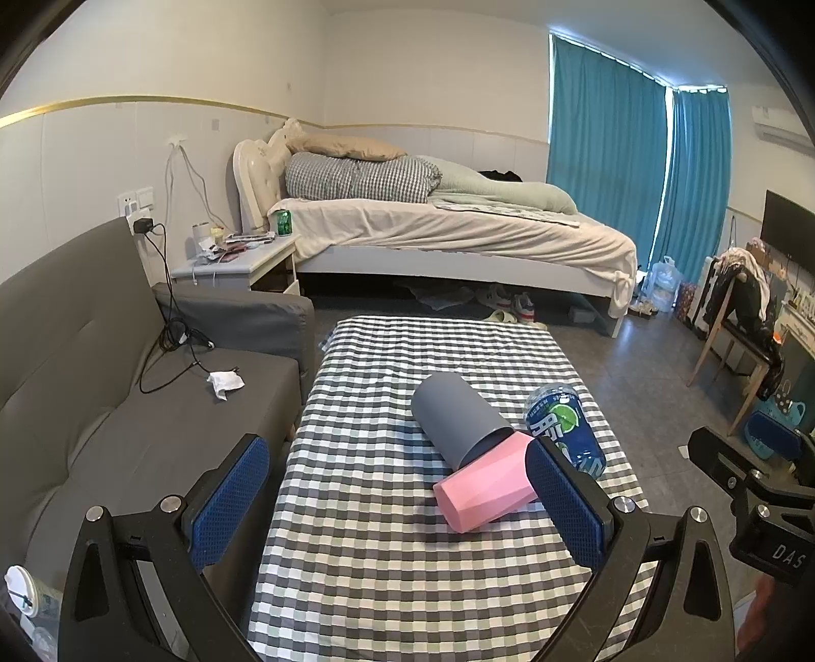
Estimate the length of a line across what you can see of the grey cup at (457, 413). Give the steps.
Actual size ≈ 6.9 cm
Endpoints: (426, 437), (481, 396)
Apparent size = √((481 − 426)² + (437 − 396)²) = 69 px
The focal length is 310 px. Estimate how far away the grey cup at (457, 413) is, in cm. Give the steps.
Depth = focal length × actual size / apparent size = 310 × 6.9 / 69 = 31.0 cm
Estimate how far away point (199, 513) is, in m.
0.062
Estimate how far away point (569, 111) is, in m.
2.037
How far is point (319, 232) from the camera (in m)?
1.422
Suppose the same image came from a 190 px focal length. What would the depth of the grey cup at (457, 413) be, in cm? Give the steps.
Depth = focal length × actual size / apparent size = 190 × 6.9 / 69 = 19.0 cm
